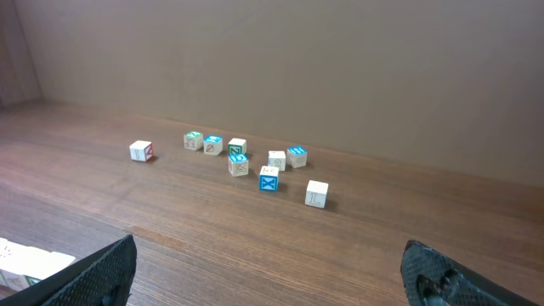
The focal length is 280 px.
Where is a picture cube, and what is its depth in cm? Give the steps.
Pixel: (316, 190)
Edges: (314, 206), (318, 182)
Size in the image = √((318 − 314)² + (206 − 182)²) = 24 px
True size ≈ 3.7 cm
Distance = focal length × true size / size in the image = 280 × 3.7 / 24 = 43.2 cm
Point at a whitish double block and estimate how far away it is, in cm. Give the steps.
Pixel: (239, 161)
Edges: (238, 154), (238, 175)
Size in the image = 175 − 154 = 21 px
True size ≈ 3.8 cm
Distance = focal length × true size / size in the image = 280 × 3.8 / 21 = 50.7 cm
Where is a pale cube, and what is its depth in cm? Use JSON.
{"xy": [276, 155], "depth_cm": 52.4}
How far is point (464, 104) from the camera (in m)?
0.508
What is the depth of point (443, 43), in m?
0.483
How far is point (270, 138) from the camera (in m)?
0.674
